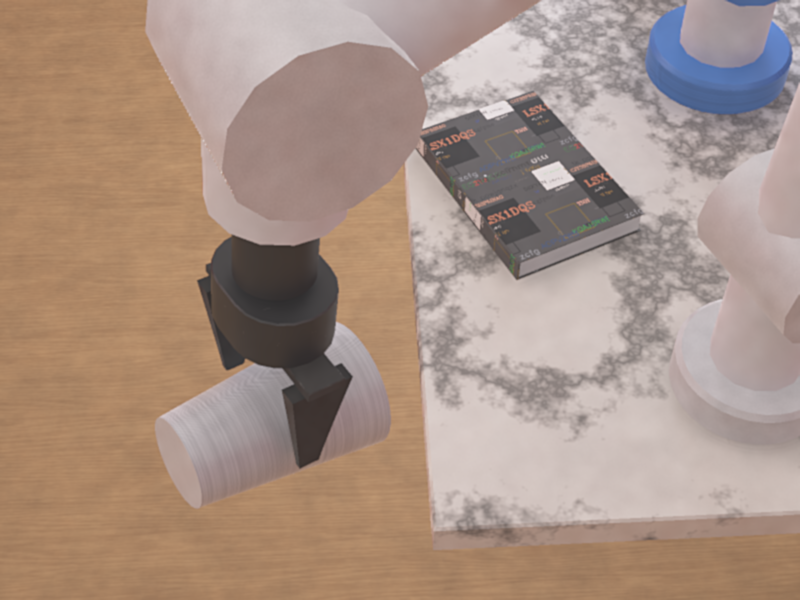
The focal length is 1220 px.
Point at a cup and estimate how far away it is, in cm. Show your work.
Pixel: (256, 431)
Opposite edges: (246, 368), (298, 471)
Size in the image = √((298 − 246)² + (471 − 368)²) = 115 px
Real size ≈ 6.2 cm
Depth = focal length × real size ÷ size in the image = 1220 × 6.2 ÷ 115 = 65.8 cm
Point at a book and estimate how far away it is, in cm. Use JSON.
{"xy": [528, 184], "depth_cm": 102.0}
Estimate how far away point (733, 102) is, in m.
1.093
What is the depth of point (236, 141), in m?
0.460
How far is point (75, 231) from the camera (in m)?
1.993
